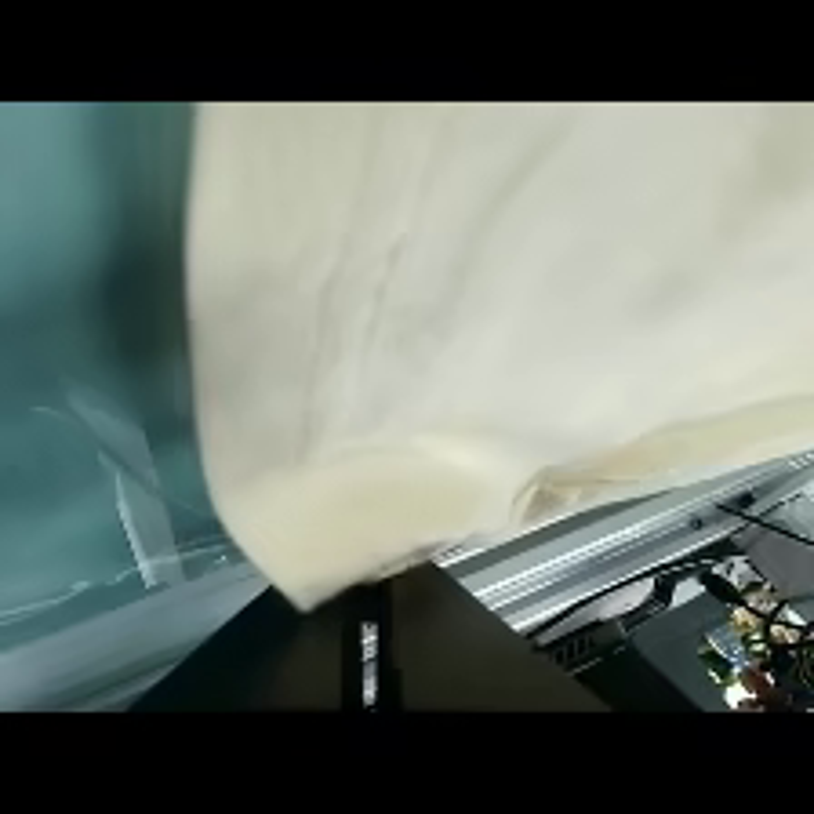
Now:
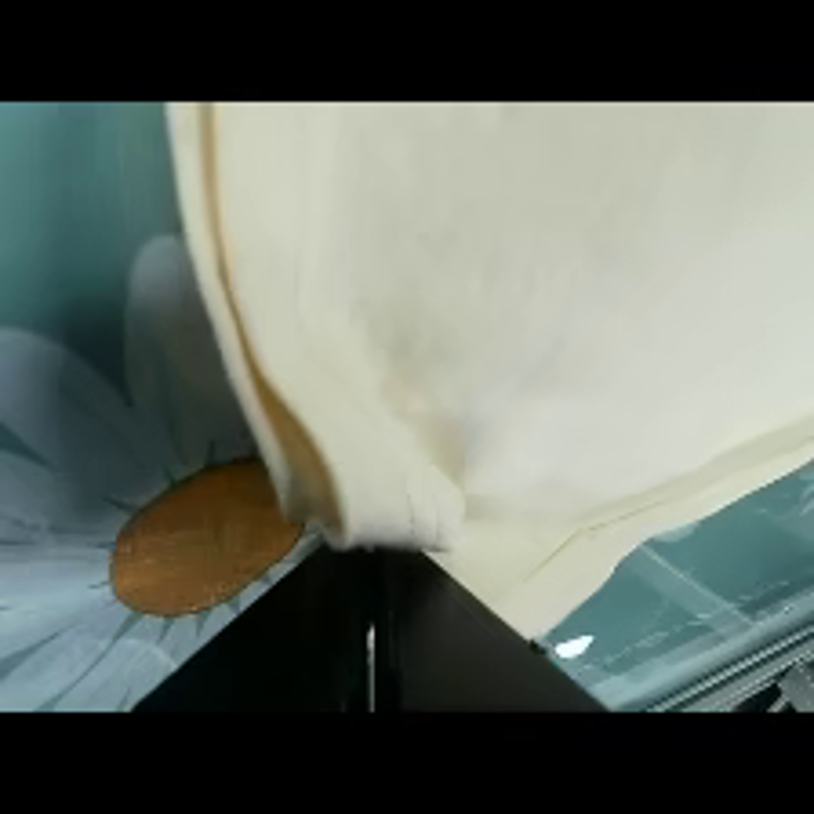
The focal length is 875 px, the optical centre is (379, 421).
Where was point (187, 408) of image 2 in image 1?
out of view
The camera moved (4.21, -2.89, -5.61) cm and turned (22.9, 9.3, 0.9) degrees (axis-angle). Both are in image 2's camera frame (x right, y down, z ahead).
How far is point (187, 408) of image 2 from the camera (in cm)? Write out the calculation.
Same point in image 1: out of view, so can't triangulate
Depth ≈ 11.8 cm
